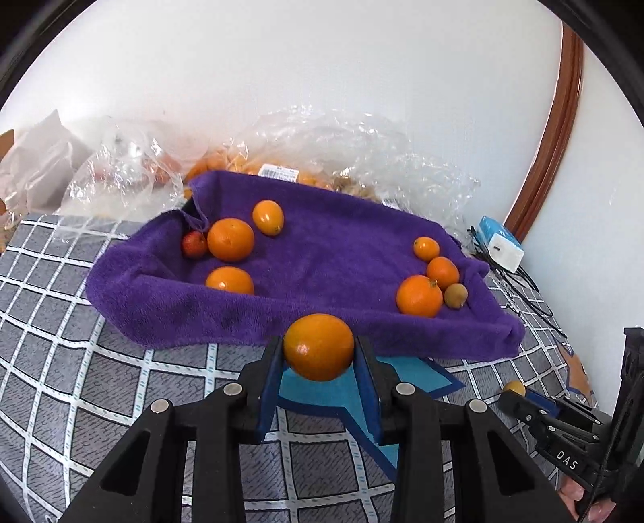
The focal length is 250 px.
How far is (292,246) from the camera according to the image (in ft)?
0.791

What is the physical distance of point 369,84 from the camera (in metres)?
0.334

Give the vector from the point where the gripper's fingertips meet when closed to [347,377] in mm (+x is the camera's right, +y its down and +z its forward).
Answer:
(20, 31, 26)

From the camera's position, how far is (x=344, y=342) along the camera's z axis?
0.349 ft

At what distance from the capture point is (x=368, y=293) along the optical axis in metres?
0.220

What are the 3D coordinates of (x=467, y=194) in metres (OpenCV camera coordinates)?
(0.283, -0.160, 0.388)

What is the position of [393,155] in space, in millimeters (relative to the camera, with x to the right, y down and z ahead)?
(133, -219, 383)

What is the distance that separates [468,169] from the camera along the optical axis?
0.452 m

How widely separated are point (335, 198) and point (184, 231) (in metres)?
0.192

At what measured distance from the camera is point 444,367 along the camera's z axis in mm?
182

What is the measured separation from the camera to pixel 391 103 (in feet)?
1.177

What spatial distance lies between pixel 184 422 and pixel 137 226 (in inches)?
8.48

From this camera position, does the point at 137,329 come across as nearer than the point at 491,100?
Yes

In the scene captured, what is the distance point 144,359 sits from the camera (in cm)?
12.0

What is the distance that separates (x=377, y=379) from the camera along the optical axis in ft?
0.271

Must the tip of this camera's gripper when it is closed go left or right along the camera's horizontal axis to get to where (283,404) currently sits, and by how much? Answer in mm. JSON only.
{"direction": "left", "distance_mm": 20}

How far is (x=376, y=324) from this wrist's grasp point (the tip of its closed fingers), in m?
0.044

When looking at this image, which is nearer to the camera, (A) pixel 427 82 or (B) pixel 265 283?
(B) pixel 265 283

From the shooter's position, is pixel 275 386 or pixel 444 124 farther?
pixel 444 124

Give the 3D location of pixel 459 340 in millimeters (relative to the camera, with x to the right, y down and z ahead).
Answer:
(118, 51, 177)

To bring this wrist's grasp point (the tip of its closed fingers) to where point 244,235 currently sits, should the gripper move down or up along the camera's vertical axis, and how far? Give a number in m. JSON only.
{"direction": "up", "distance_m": 0.071}

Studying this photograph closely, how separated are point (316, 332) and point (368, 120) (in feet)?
1.094

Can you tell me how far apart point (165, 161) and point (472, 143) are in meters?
0.581

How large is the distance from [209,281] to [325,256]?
0.412 ft

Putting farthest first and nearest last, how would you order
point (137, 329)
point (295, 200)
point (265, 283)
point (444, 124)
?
1. point (444, 124)
2. point (295, 200)
3. point (265, 283)
4. point (137, 329)

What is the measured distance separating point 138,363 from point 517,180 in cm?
80.8

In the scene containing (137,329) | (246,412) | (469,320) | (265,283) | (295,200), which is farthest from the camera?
(295,200)
